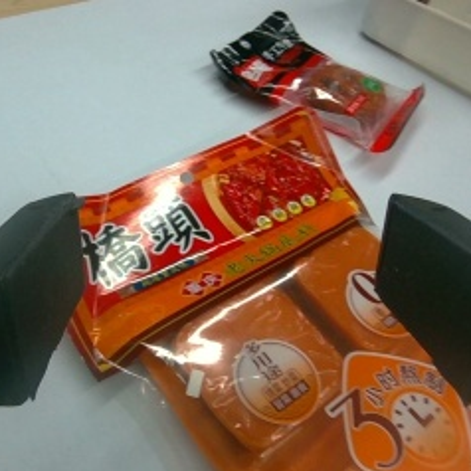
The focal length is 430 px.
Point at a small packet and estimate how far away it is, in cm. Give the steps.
Location: (280, 68)
Edge pixels: (241, 37), (404, 126)
Size in pixels = sqrt((404 - 241)^2 + (126 - 37)^2) = 186 px
Physical size ≈ 15.2 cm
Distance from the camera = focal length * physical size / size in pixels = 430 * 15.2 / 186 = 35.1 cm
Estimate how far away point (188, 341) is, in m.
0.181
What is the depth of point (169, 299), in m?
0.196
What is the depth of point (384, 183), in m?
0.291
